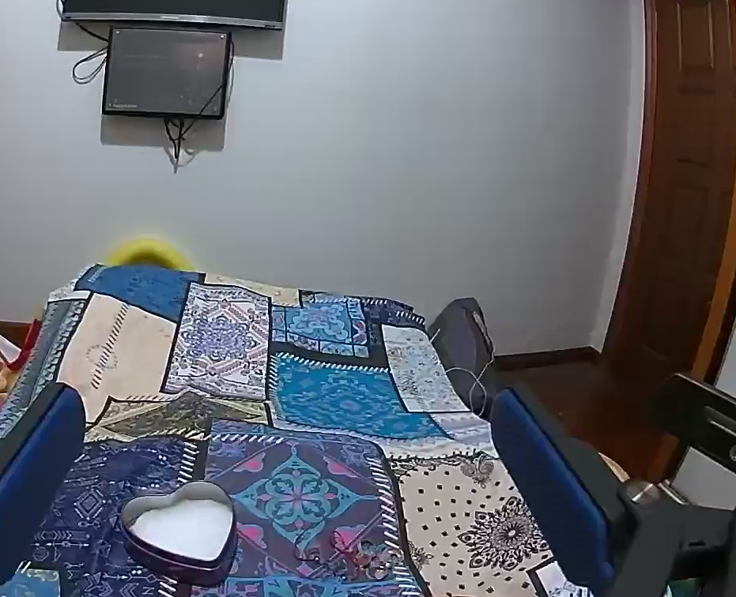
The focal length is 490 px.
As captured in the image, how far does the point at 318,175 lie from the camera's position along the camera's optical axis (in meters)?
1.628

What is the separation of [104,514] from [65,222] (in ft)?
4.456

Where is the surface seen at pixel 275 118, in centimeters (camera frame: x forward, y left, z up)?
(151.4, 29.8, 59.9)

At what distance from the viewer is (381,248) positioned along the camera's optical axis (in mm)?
1795

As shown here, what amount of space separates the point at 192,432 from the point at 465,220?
155.8cm

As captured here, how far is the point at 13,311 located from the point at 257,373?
4.017 feet

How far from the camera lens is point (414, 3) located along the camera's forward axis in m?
1.535

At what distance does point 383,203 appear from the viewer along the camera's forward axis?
5.713ft

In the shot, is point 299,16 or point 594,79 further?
point 594,79

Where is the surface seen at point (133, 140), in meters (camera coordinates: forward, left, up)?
(1.380, 0.749, 0.509)

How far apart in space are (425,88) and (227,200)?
0.825m

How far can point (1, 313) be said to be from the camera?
4.545 feet

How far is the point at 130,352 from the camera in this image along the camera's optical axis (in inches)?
28.47

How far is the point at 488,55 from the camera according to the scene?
1.693 metres

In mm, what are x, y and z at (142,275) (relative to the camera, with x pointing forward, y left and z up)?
(877, 438, 39)

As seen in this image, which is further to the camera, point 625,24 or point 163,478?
point 625,24

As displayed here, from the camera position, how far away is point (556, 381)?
215.9 centimetres

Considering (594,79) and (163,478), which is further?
(594,79)

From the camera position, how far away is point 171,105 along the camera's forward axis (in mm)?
1319

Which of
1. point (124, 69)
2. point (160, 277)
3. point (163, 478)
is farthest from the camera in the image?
point (124, 69)

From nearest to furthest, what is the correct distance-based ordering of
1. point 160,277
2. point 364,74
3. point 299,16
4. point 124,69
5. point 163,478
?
point 163,478, point 160,277, point 124,69, point 299,16, point 364,74

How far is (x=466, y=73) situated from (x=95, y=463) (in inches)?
69.04

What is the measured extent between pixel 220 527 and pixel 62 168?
1.432 m
